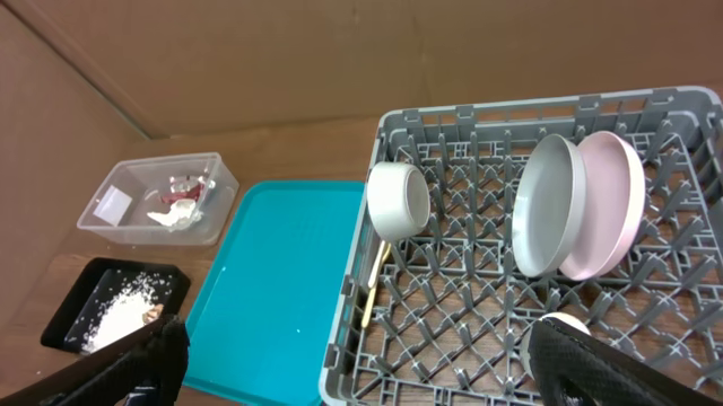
**Question:** So which is further, the surface at (247,160) or the surface at (177,19)?
**Answer:** surface at (247,160)

**Question:** I'm checking: the surface at (630,24) further than 0.4 m from the camera? Return a boolean.
**Answer:** true

**Question:** Could you estimate how far the surface at (495,337) is from the camera (m)? A rough figure will do. Just the number.
**Answer:** 0.50

**Question:** How far away does the surface at (61,361) sit from the point where this was shot (m)? A rough figure will do. Just the number.
**Answer:** 0.71

**Question:** Along the viewing direction, how far away is the surface at (403,266) (m)? A rough figure will do. Just the number.
**Answer:** 0.59

**Question:** Estimate the real-world distance between the surface at (495,337) and the surface at (247,160). Answer in m. A rough figure will do. Just the number.
**Answer:** 0.66

**Question:** What is the distance between the camera and the surface at (285,234) (m)? A rough figure will do. Just the number.
**Answer:** 0.72

**Question:** Measure how far the surface at (61,361) and the surface at (403,266) are from each other. Answer in m. A rough figure will do. Just the number.
**Answer:** 0.70

